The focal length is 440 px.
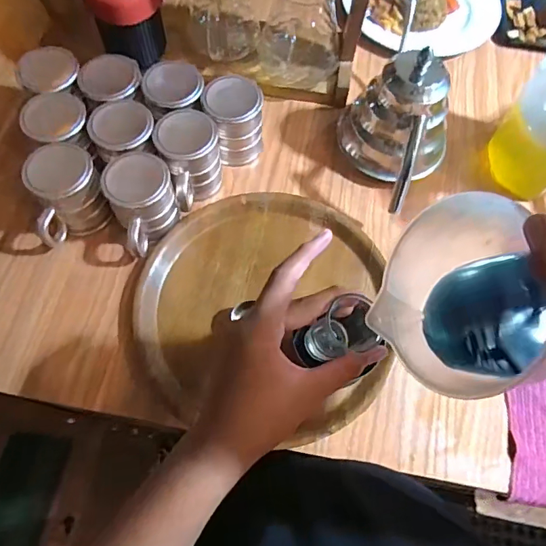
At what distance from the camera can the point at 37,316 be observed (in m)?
0.498

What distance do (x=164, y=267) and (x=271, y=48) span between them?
33.5cm

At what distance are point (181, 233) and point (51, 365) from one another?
0.670 feet

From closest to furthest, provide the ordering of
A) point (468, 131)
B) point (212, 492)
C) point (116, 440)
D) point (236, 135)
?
point (212, 492) < point (236, 135) < point (468, 131) < point (116, 440)

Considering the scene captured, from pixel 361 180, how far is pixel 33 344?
1.453 feet

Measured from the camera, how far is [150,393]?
1.502 ft

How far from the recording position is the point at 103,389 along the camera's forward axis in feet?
1.540

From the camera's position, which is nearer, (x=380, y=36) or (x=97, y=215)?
(x=97, y=215)

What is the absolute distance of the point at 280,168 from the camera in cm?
58.9

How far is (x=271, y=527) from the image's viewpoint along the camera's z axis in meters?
0.307

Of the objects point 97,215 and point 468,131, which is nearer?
point 97,215

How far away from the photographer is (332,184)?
1.921 feet

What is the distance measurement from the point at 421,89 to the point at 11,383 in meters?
0.553

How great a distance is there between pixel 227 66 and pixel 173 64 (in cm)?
11.4

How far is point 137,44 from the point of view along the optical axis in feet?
1.937

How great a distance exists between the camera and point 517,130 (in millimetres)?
552

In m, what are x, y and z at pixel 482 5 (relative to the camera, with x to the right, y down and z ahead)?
(0.336, -0.429, 0.705)

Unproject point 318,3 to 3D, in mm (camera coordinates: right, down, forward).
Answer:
(58, -347, 566)

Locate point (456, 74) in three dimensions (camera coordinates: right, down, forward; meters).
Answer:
(0.279, -0.301, 0.669)

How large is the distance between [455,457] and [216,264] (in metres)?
0.334

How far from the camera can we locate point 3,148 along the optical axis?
22.74 inches

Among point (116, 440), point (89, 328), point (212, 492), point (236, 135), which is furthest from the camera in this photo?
point (116, 440)

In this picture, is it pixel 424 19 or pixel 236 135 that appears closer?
pixel 236 135
